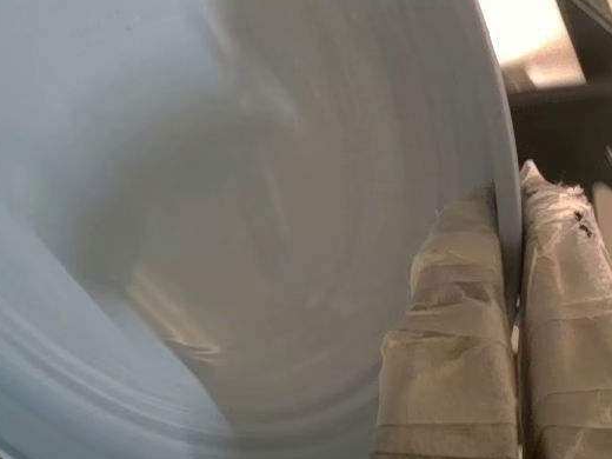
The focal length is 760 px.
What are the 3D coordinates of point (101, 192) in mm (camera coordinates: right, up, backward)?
(-50, 9, -205)

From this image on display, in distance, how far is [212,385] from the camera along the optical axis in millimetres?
210

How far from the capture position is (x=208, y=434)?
20.9 centimetres

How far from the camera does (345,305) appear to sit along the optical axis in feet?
0.600

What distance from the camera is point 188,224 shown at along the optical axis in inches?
7.89

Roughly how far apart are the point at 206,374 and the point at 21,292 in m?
0.053

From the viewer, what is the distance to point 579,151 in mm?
261

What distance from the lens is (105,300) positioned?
0.216m

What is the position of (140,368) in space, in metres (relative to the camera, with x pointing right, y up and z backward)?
(-0.043, -0.038, -0.216)

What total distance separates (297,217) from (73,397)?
8.2 cm

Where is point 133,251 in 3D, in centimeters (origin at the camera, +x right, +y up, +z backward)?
(-4.3, -0.6, -20.9)

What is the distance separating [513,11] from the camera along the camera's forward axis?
45.8 cm

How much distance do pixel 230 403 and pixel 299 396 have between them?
0.022 metres

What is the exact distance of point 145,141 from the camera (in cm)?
19.5

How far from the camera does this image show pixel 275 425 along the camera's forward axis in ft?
0.656

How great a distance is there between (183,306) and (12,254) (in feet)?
0.150
